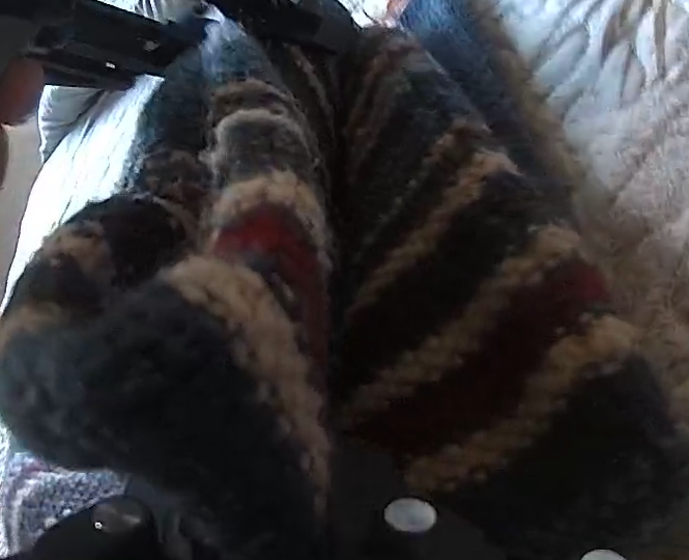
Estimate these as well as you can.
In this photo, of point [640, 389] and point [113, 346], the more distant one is point [640, 389].
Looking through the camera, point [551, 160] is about 0.16 m away.
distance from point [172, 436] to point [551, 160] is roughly 0.13 m
